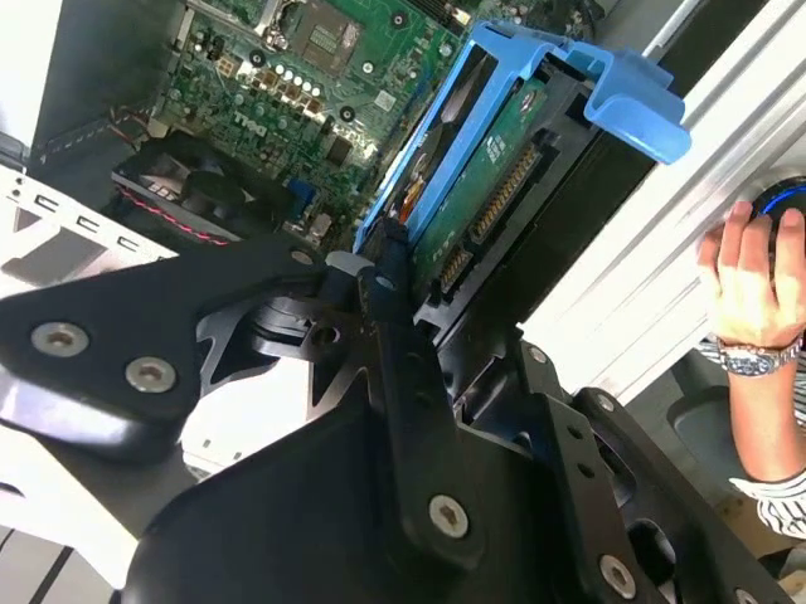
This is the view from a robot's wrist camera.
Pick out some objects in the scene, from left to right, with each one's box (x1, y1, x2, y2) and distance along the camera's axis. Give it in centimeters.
1. black cooling fan: [112, 132, 295, 242]; 30.4 cm
2. green motherboard: [156, 0, 543, 249]; 37.7 cm
3. blue plastic bracket: [354, 23, 691, 253]; 9.6 cm
4. green circuit board: [412, 79, 547, 298]; 12.1 cm
5. silver wristwatch: [718, 336, 803, 376]; 48.0 cm

